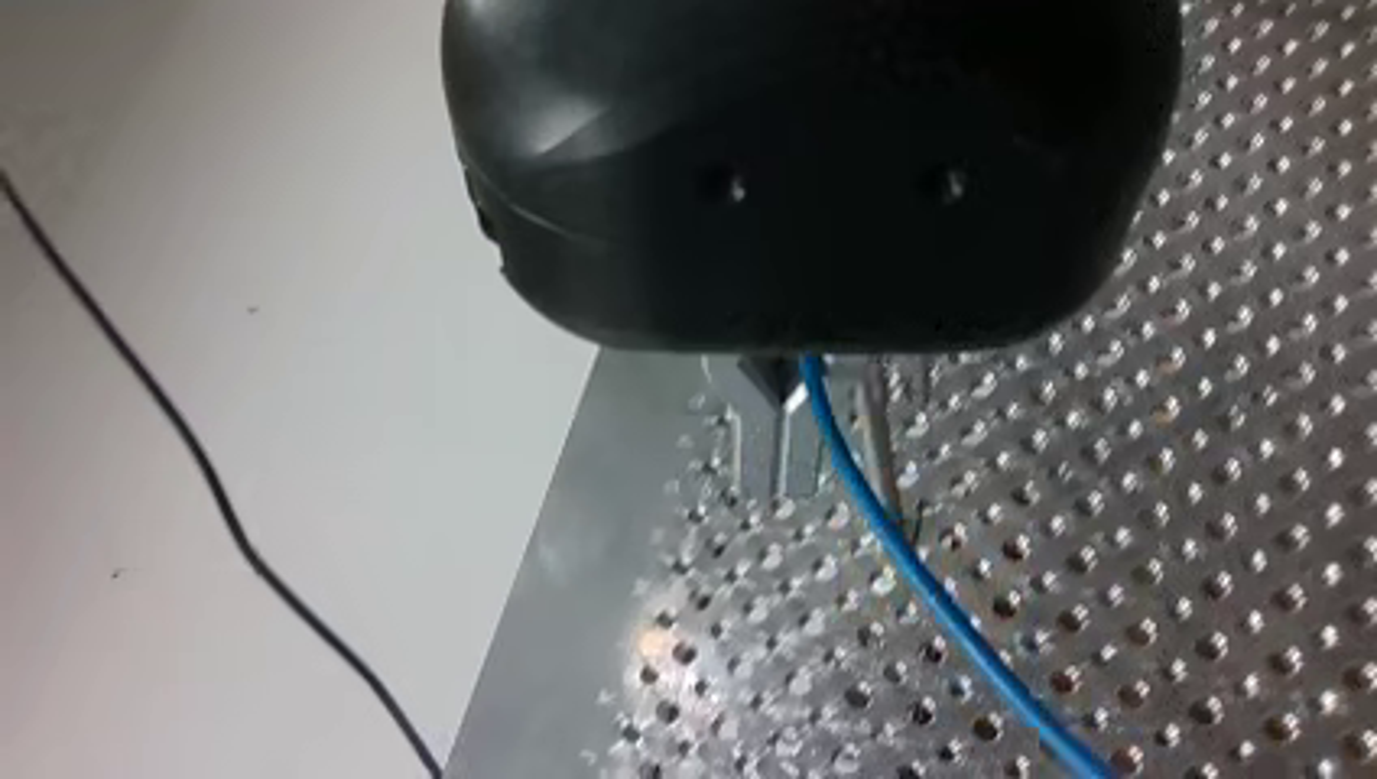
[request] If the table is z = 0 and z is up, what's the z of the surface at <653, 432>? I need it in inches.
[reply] 0.0 in
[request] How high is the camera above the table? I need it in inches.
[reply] 12.8 in
